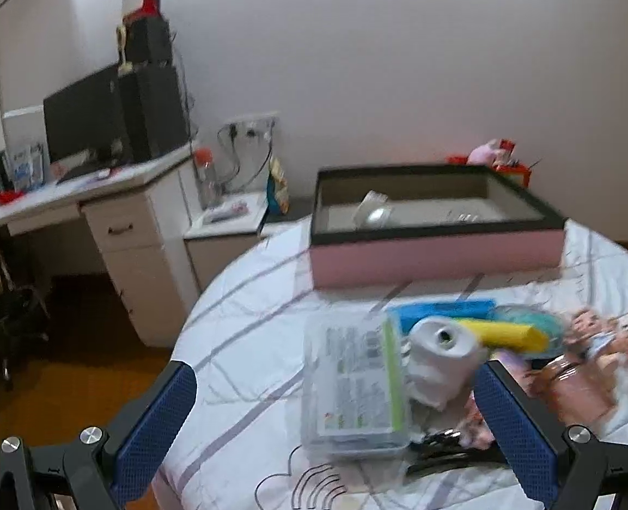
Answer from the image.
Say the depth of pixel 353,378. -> 175 mm.
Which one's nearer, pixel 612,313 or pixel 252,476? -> Pixel 252,476.
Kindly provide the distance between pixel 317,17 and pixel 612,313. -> 1405 mm.
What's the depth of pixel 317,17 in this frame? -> 1130 mm.
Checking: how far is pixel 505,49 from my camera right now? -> 1116 mm.
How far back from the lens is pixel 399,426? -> 152 mm.
